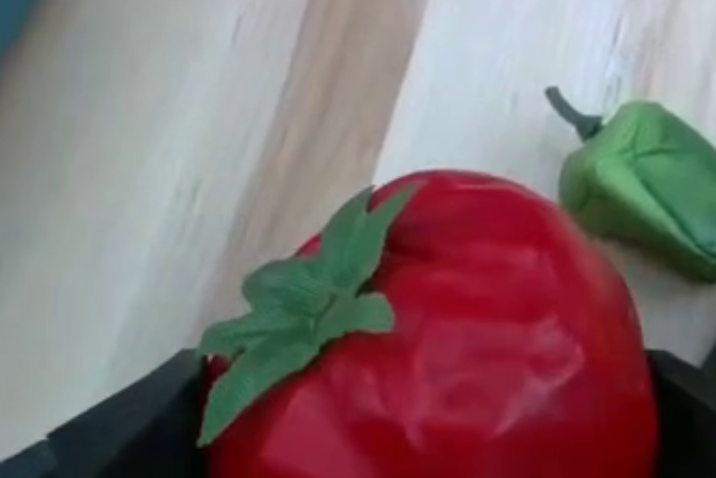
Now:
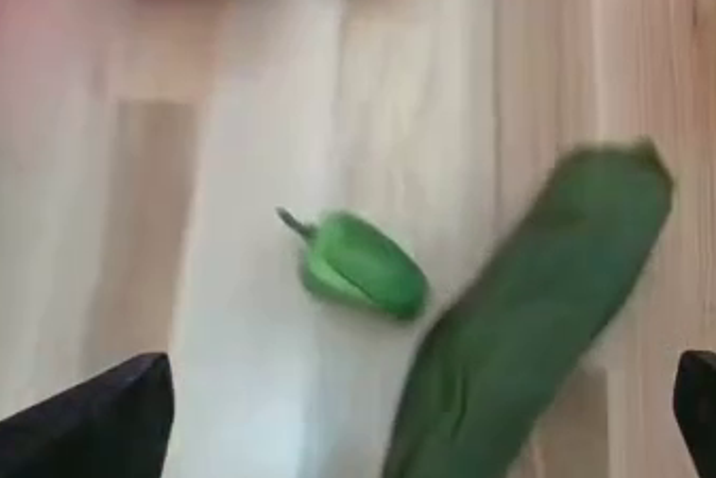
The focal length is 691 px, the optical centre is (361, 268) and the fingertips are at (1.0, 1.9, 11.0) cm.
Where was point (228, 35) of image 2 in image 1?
out of view
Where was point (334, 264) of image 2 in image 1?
[640, 173]
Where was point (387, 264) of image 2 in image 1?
out of view
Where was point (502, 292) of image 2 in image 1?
out of view
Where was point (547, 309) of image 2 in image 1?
out of view
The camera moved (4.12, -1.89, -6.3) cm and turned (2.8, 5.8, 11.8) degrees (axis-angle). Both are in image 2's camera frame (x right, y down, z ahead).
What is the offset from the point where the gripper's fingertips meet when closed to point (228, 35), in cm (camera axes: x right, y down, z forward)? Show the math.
In image 1: out of view, so can't triangulate
Depth ≈ 24.2 cm
Right of the camera = (x - centre x) * depth / focal length = (228 - 361) * 24.2 / 691 = -4.7 cm
Down from the camera = (y - centre y) * depth / focal length = (35 - 268) * 24.2 / 691 = -8.2 cm
Offset = (right, down, depth) - fingertips = (-4.7, -8.2, 24.2) - (1.0, 1.9, 11.0) = (-5.7, -10.1, 13.2) cm
Between the fingers? no
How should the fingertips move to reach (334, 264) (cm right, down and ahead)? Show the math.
In image 1: (640, 173)
Lens distortion: small
With the camera's turn undone = (640, 173) rotated by (-2.8, -5.8, -11.8) degrees = (540, 164)
Parallax in x = 540 - 334 = 206 px
Pixels from centre = 540 - 361 = 179 px
Depth = (focal length * move right - pixels from centre * move ahead) / parallax = (691 * 4.12 - 179 * (-6.3)) / 206 = (2846.92 - (-1127.7)) / 206 = 3974.62 / 206 = 19.3 cm
Right of the camera = (x - centre x) * depth / focal length = (334 - 361) * 19.3 / 691 = -0.8 cm
Down from the camera = (y - centre y) * depth / focal length = (264 - 268) * 19.3 / 691 = -0.1 cm
Offset = (right, down, depth) - fingertips = (-0.8, -0.1, 19.3) - (1.0, 1.9, 11.0) = (-1.8, -2.0, 8.3) cm
Between the fingers? no
